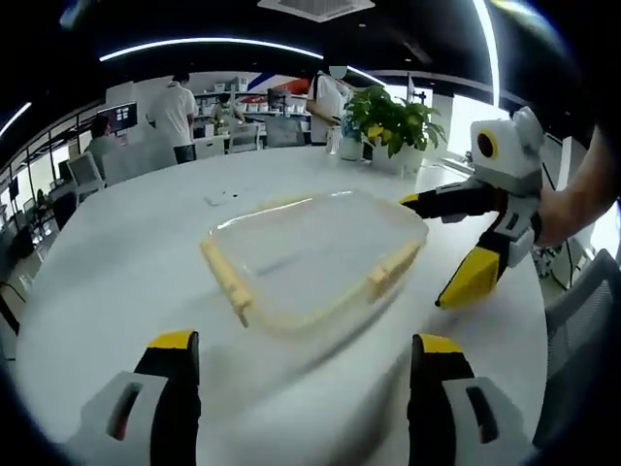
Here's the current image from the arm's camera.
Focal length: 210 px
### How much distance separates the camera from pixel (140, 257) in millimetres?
around 209 mm

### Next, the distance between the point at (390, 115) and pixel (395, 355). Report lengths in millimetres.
around 687 mm

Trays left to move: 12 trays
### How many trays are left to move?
There are 12 trays left to move.

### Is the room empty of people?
No, there are people in the background.

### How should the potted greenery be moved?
Hold the pot, keep it upright.

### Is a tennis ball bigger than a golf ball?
Yes, a tennis ball is bigger than a golf ball.

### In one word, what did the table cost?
Unknown

